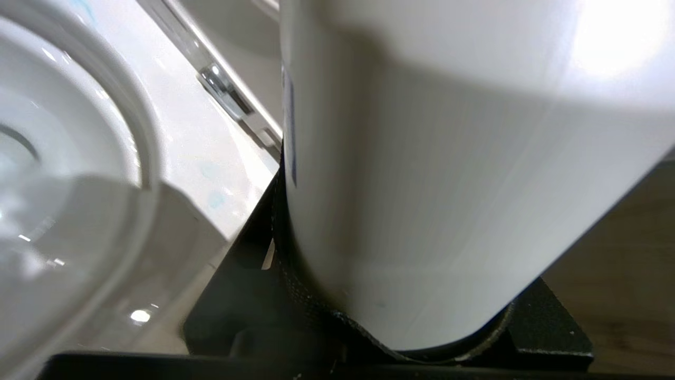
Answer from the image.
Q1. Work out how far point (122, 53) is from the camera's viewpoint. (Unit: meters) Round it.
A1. 0.30 meters

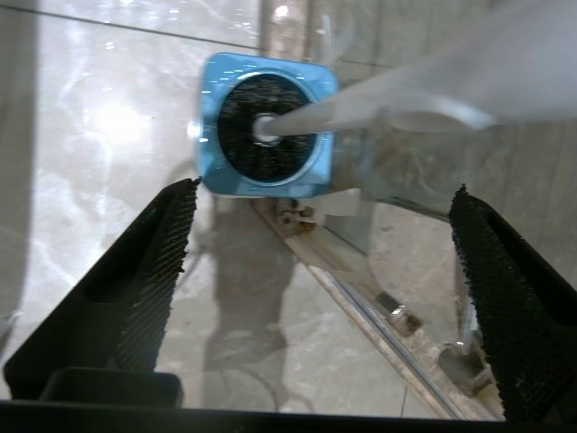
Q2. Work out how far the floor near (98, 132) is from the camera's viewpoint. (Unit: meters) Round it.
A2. 0.40 meters

